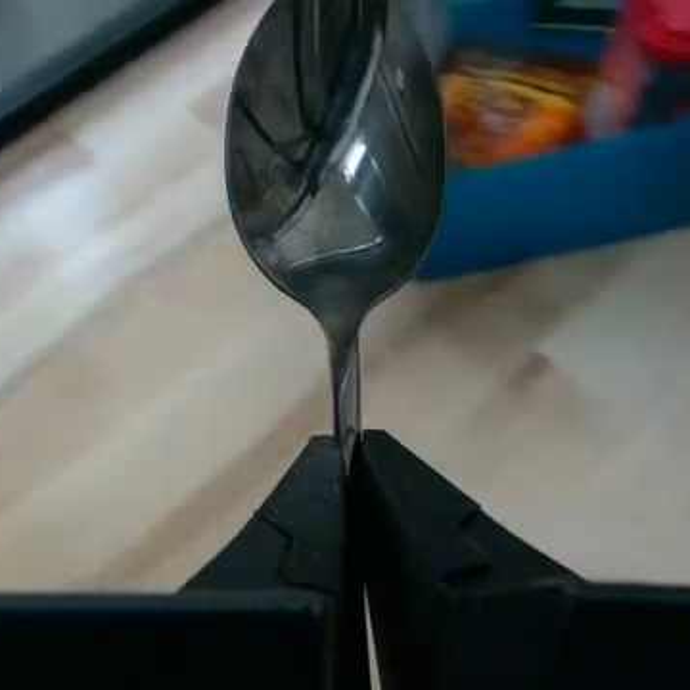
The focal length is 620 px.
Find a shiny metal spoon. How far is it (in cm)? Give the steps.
Pixel: (336, 114)
Edge pixels: (238, 230), (434, 230)
Apparent size = 434 - 238 = 196 px
True size ≈ 3.7 cm
Depth = focal length × true size / apparent size = 620 × 3.7 / 196 = 11.7 cm
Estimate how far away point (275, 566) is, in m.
0.062
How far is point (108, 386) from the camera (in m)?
0.255
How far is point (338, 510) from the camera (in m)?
0.075
